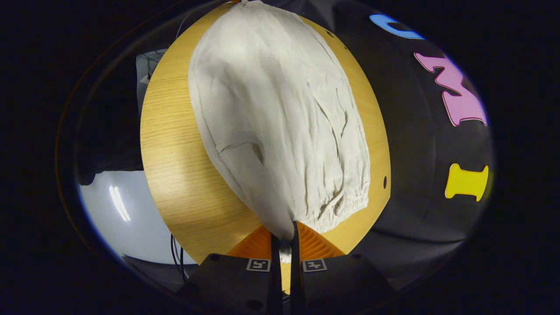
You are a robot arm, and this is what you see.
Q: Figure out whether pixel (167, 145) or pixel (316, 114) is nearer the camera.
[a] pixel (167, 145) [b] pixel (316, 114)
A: a
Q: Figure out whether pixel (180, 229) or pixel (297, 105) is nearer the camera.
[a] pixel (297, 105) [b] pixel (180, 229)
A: b
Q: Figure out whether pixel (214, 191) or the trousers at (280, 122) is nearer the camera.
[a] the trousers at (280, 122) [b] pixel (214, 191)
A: b
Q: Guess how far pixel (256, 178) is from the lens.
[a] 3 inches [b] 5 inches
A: b
